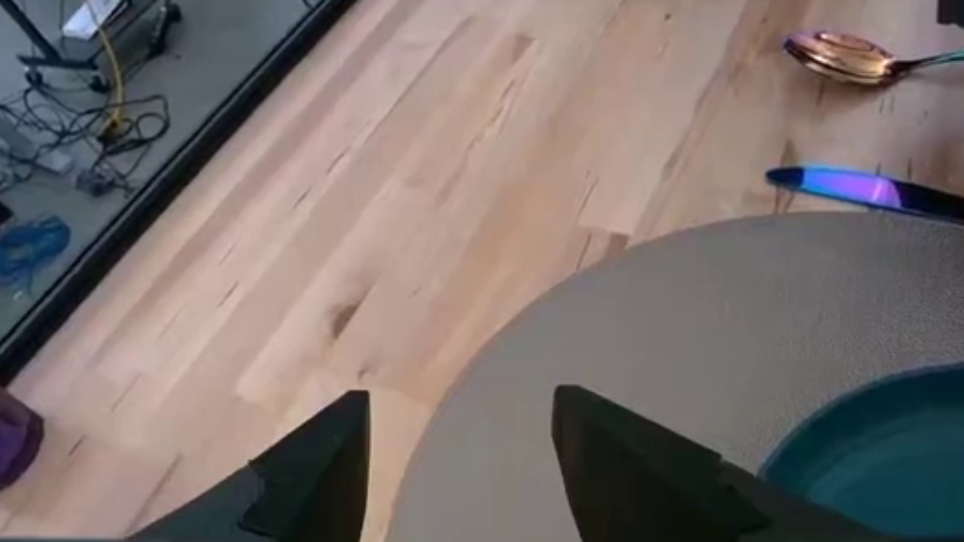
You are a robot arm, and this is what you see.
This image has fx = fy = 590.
Operator: Where does the round teal plate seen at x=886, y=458 sit laterally compared with the fingertips?
(A) right by 6.6 inches
(B) left by 6.6 inches
Robot: A
Operator: Where does the spoon sit laterally compared with the fingertips?
(A) right by 9.6 inches
(B) left by 9.6 inches
Robot: A
Operator: Where does the knife sit laterally compared with the fingertips?
(A) left by 9.0 inches
(B) right by 9.0 inches
Robot: B
Operator: Along the gripper's pointing direction, would the round teal plate lie beyond a 2.7 inches advance?
(A) Yes
(B) No
Robot: A
Operator: how about the round teal plate, up or down from the tool axis in the gripper cam?
(A) down
(B) up
Robot: A
Operator: What's the range from the camera to the spoon?
(A) 135.1 inches
(B) 13.7 inches
(C) 29.4 inches
(D) 63.0 inches
Robot: B
Operator: How far in front of the tool tip does the knife sit along the gripper's axis, ignoring sideways offset?
(A) 8.4 inches
(B) 4.0 inches
(C) 5.8 inches
Robot: A
Operator: From the hand camera, give the knife's vertical offset from the gripper centerline.
Robot: up by 0.5 inches
